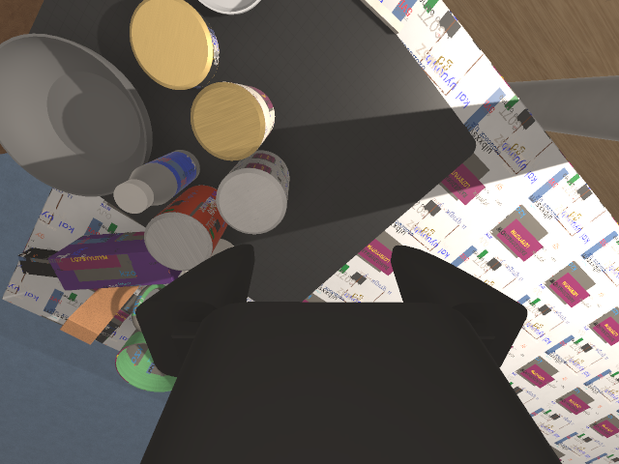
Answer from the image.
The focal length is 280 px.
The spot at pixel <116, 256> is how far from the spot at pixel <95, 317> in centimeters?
9

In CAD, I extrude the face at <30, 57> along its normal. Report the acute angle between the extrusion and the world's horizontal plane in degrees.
32

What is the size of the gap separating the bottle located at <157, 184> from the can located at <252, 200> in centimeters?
5

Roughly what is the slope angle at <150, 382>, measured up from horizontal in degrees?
89

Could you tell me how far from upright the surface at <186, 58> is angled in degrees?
90

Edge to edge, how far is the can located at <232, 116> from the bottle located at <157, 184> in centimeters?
6

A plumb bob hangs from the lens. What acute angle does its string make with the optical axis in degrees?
26

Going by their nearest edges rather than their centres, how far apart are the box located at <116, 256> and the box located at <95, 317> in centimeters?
1

